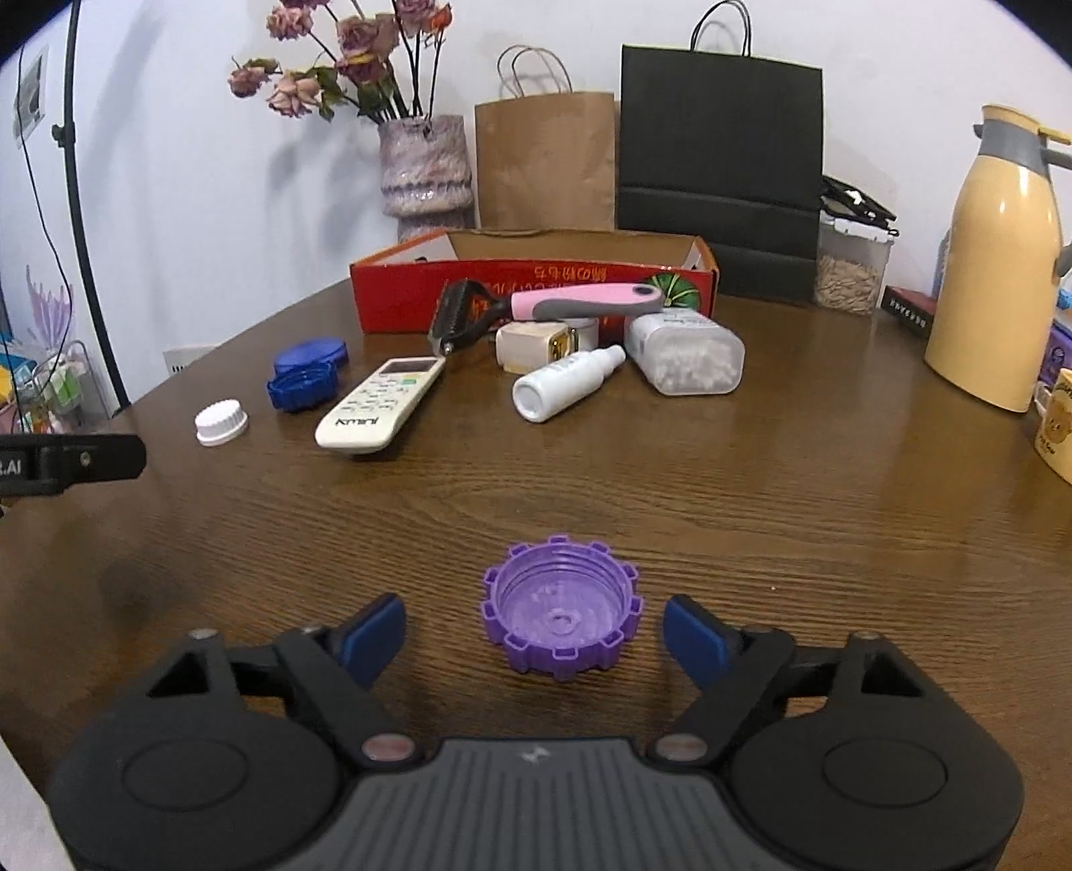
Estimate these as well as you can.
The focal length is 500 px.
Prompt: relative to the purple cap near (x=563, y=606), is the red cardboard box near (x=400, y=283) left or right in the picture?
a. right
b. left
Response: b. left

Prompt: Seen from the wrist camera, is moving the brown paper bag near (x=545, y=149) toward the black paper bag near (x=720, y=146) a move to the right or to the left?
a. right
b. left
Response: a. right

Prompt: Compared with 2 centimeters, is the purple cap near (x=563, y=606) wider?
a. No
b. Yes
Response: b. Yes

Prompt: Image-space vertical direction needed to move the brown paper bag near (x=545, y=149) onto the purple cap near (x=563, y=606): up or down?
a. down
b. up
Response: a. down

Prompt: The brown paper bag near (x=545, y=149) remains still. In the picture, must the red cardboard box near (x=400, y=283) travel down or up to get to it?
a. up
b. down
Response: a. up

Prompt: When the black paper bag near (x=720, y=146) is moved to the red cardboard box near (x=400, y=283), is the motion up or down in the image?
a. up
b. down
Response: b. down

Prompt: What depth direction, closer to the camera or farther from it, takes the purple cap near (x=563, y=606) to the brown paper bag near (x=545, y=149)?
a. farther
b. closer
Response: a. farther

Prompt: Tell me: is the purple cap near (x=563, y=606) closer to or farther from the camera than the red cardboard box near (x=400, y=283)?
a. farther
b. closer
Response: b. closer

